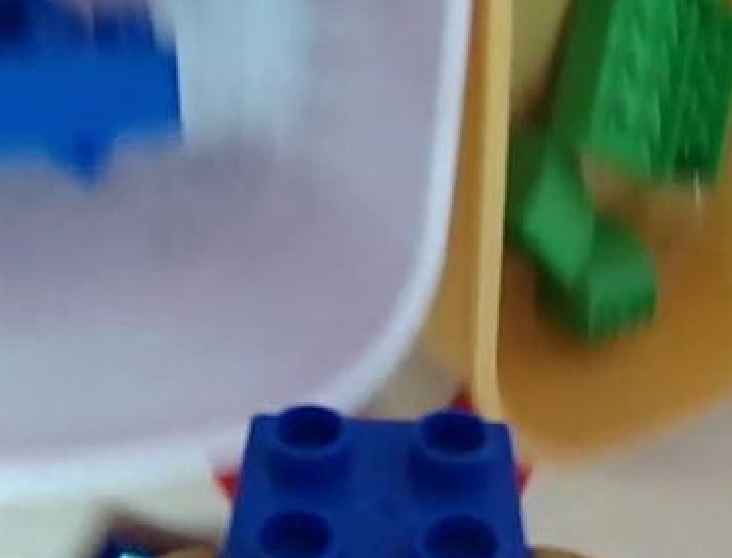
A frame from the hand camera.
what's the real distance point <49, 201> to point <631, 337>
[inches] It's about 7.6 inches.
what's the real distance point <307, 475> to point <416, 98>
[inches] It's about 4.4 inches.
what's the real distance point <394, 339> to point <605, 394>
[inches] It's about 4.0 inches.
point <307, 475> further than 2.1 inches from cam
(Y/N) Y
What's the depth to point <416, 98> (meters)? 0.181 meters from the camera.
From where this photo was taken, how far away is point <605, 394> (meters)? It's about 0.261 meters away.
